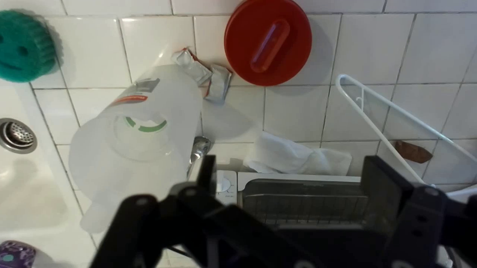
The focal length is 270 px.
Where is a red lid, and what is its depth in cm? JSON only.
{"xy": [267, 42], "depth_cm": 35.9}
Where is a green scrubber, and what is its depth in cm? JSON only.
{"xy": [27, 47], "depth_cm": 39.4}
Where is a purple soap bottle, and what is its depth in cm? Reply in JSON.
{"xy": [17, 251], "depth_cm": 63.4}
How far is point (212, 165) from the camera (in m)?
0.144
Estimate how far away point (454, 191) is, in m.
0.570
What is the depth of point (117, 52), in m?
0.433
